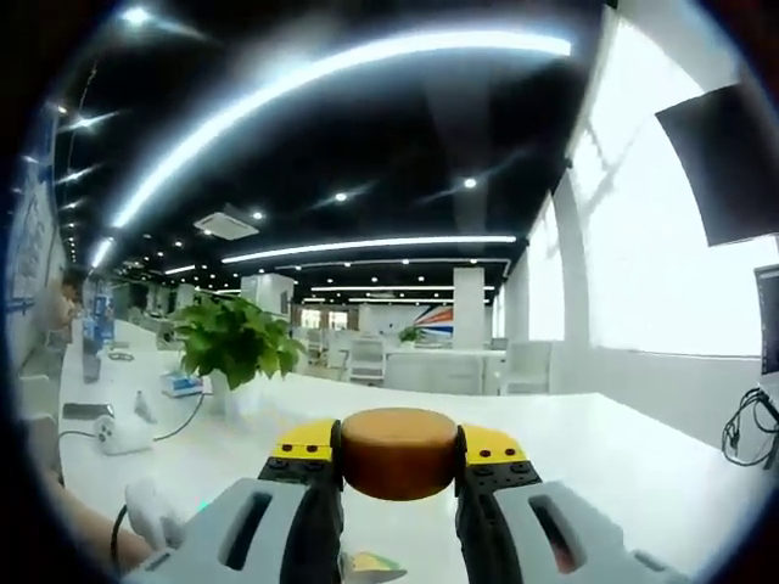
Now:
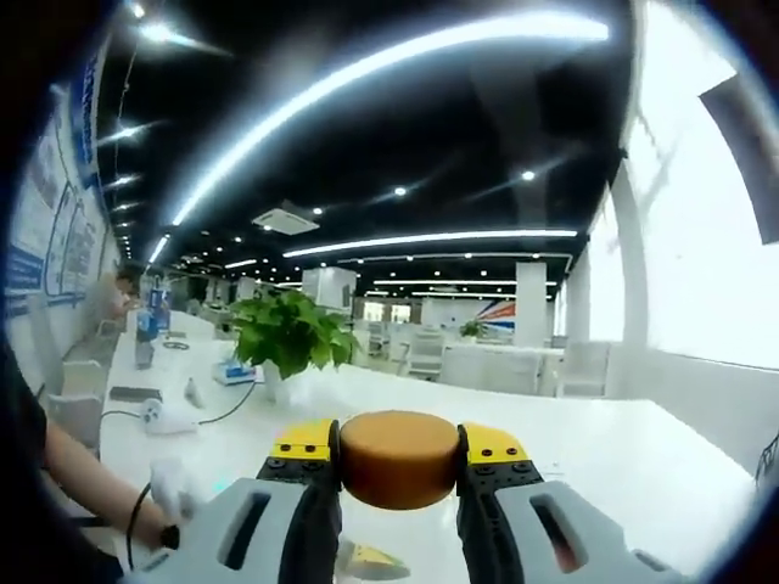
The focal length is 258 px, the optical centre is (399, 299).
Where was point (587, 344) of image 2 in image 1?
[528, 345]
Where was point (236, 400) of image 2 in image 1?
[187, 414]
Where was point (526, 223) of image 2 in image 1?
[465, 229]
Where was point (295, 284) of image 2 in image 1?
[233, 291]
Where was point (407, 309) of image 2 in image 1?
[344, 316]
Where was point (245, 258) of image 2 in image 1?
[184, 264]
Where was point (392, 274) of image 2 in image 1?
[329, 280]
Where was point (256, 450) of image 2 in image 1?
[214, 467]
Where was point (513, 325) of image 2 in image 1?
[451, 329]
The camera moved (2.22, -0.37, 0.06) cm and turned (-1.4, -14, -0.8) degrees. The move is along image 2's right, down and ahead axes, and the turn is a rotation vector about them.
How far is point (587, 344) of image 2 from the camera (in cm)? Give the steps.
In image 1: (528, 345)
Lens distortion: too large to triangulate
Depth ≈ 163.8 cm
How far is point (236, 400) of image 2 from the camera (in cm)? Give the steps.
In image 1: (187, 414)
Lens distortion: too large to triangulate
Depth ≈ 54.8 cm
